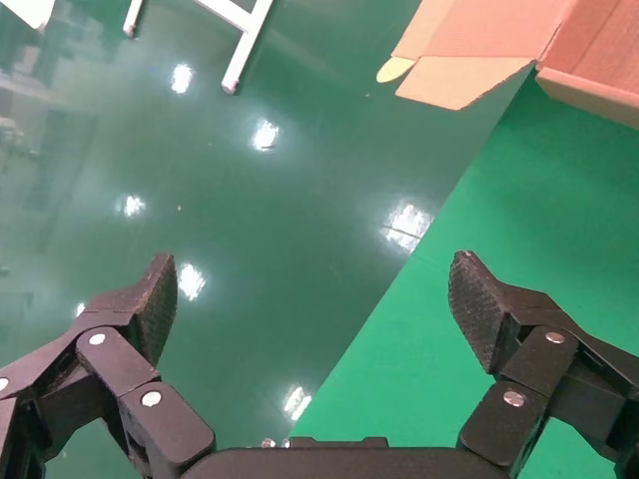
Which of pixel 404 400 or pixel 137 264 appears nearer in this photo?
pixel 404 400

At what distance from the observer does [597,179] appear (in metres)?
0.296

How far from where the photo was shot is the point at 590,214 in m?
0.296

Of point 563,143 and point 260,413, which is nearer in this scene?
point 563,143

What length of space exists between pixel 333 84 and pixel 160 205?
34.3 cm

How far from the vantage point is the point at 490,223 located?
33.5cm

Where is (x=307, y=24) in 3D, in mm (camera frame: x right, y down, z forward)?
(-15, -245, 496)

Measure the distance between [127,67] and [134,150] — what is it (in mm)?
168

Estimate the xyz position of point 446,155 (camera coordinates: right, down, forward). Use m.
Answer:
(0.108, -0.072, 0.381)

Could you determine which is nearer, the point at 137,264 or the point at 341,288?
the point at 341,288

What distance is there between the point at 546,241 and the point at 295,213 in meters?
0.253

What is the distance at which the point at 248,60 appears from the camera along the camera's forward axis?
556 millimetres

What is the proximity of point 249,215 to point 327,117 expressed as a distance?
0.152m

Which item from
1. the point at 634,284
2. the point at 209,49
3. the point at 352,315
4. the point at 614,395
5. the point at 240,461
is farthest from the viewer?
the point at 209,49

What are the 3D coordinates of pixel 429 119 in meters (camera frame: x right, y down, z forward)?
(0.096, -0.106, 0.393)

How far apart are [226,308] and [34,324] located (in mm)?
693

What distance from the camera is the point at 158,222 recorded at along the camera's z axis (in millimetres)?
657

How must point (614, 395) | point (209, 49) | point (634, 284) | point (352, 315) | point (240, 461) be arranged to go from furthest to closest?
1. point (209, 49)
2. point (352, 315)
3. point (634, 284)
4. point (614, 395)
5. point (240, 461)

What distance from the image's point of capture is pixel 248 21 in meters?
0.549

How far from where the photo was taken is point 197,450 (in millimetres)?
74

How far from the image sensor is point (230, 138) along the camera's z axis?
0.565 m

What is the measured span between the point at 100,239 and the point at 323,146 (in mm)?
526

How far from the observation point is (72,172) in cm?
89.0
